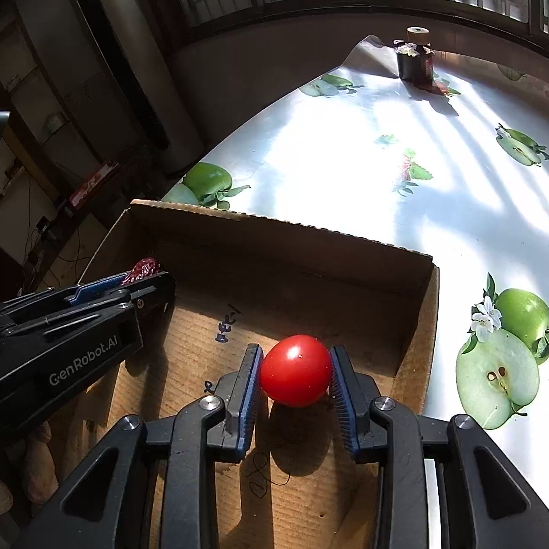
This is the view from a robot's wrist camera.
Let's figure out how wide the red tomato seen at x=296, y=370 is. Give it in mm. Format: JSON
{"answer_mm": 29}
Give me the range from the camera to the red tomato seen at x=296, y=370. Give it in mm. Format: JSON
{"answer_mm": 101}
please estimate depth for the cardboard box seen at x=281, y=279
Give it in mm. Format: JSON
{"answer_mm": 152}
